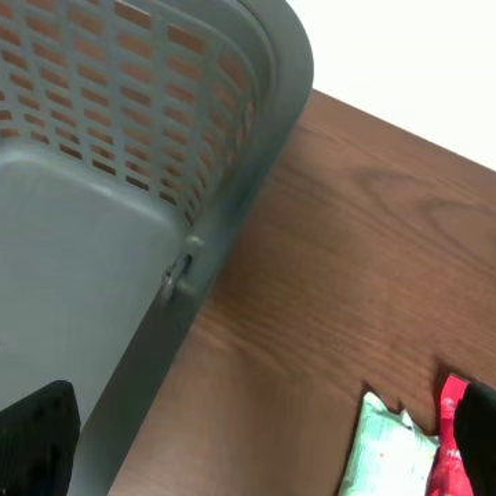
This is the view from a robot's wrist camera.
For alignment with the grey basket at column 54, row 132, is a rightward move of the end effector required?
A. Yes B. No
B
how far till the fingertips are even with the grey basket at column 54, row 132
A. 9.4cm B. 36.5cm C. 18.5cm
B
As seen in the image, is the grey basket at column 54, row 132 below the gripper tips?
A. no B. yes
A
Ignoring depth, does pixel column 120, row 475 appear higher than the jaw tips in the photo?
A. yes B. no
B
